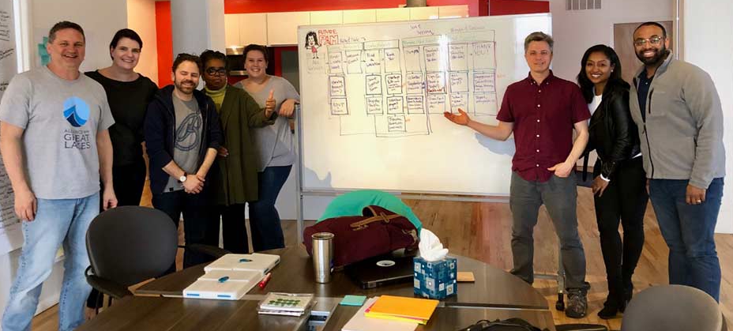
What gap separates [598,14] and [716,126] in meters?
6.57

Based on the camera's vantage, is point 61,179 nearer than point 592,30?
Yes

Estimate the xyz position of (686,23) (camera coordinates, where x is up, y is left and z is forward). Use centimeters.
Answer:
(118, -265, 513)

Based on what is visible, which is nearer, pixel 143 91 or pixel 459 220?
pixel 143 91

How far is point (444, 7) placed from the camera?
25.9ft

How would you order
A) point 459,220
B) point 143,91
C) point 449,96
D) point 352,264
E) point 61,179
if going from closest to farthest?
point 352,264 < point 61,179 < point 143,91 < point 449,96 < point 459,220

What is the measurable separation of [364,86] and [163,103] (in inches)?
54.6

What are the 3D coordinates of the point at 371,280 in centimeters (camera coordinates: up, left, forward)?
(-35, -2, 186)

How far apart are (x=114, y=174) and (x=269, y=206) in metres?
0.95

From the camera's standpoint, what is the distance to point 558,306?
3579 millimetres

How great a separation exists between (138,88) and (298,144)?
1.30m

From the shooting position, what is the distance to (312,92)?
14.0 ft

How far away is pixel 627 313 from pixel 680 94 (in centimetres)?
166

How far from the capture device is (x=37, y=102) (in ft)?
9.09

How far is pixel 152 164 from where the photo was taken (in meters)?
3.29

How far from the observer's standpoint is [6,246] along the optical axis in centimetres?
322

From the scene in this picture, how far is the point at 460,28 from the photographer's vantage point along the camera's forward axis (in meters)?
3.88

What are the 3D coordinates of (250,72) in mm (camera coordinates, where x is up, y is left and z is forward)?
(574, 713, 3808)

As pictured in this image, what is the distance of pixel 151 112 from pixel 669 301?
2623 millimetres

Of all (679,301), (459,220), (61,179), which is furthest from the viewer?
(459,220)

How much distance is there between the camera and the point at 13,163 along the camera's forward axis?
2.72m

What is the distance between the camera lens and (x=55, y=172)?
283cm

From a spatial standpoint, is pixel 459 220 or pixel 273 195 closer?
pixel 273 195
